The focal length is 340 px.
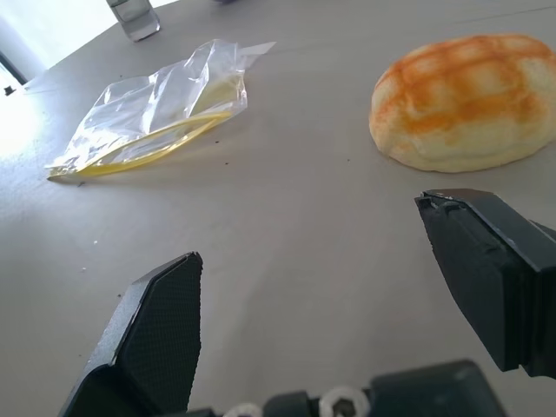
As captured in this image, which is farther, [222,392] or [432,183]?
[432,183]

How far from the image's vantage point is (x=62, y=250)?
21.7 cm

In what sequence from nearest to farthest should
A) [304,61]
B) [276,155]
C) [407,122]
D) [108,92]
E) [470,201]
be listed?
[470,201] < [407,122] < [276,155] < [304,61] < [108,92]

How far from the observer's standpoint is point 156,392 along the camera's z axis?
6.7 cm

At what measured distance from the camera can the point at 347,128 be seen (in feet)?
0.70

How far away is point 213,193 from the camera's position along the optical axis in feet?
0.69

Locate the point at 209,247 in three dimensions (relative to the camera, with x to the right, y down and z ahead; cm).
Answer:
(-3.4, 2.1, 17.7)

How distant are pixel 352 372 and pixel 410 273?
44 mm

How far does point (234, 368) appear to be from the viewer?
0.409ft

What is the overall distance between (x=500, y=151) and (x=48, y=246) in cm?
26.6

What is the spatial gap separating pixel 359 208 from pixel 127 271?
12.6 centimetres

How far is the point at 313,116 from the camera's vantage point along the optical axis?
23.5cm

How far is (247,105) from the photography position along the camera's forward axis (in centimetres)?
27.3

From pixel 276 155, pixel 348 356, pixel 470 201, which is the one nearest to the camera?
pixel 470 201

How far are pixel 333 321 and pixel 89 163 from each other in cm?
25.7

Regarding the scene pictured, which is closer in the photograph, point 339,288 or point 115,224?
point 339,288

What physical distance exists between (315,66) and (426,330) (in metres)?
0.23

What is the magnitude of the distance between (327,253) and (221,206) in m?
0.08

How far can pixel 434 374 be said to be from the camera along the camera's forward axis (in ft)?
0.15

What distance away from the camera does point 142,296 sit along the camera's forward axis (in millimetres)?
75

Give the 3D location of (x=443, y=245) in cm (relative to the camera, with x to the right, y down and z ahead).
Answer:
(4.1, 1.0, 8.4)

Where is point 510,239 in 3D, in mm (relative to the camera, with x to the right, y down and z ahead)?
(44, 6, 63)

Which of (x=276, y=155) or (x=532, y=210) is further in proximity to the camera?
(x=276, y=155)
